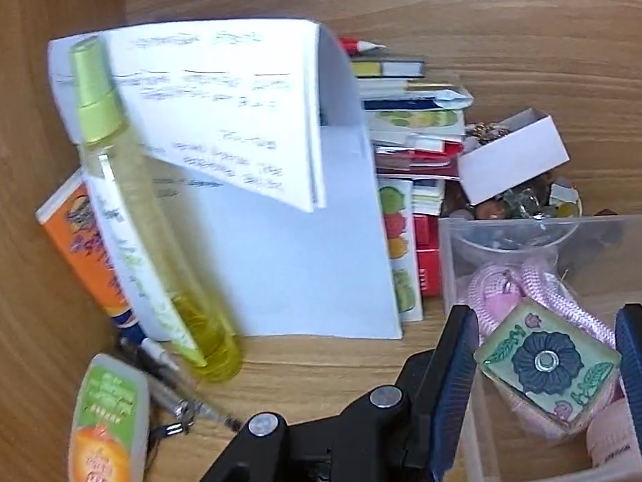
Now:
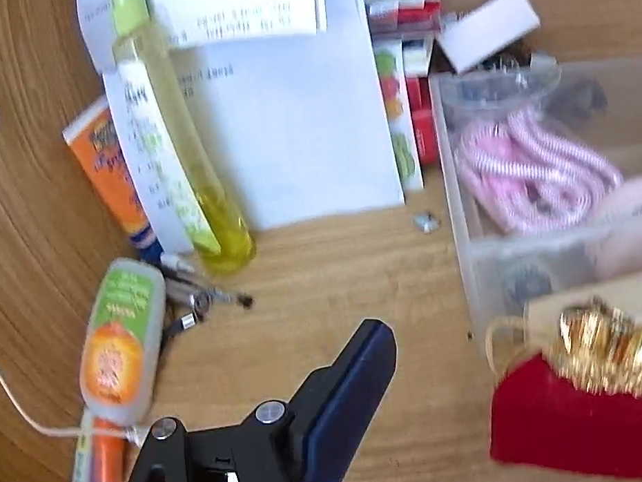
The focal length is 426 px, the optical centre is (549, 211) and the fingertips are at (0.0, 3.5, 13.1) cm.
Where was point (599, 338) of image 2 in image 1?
out of view
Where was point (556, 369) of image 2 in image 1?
out of view
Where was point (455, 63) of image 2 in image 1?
[469, 192]
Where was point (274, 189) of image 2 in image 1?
[264, 303]
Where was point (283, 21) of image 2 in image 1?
[270, 182]
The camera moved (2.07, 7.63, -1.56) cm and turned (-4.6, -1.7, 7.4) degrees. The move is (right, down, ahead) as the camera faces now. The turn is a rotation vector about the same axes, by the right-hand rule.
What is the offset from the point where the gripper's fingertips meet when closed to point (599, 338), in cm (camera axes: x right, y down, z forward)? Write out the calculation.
Match in image 1: out of view, so can't triangulate
Depth ≈ 11.8 cm
Right of the camera = (x - centre x) · depth / focal length = (599 - 549) · 11.8 / 426 = 1.4 cm
Down from the camera = (y - centre y) · depth / focal length = (338 - 211) · 11.8 / 426 = 3.5 cm
Offset = (right, down, depth) - fingertips = (1.4, 3.5, 11.8) - (0.0, 3.5, 13.1) = (1.4, 0.0, -1.3) cm
Between the fingers? yes
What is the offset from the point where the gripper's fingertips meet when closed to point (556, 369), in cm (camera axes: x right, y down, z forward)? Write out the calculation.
Match in image 1: out of view, so can't triangulate
Depth ≈ 12.3 cm
Right of the camera ≈ 0.2 cm
Down from the camera ≈ 4.8 cm
Offset = (right, down, depth) - fingertips = (0.2, 4.8, 12.3) - (0.0, 3.5, 13.1) = (0.2, 1.3, -0.8) cm
Between the fingers? maybe
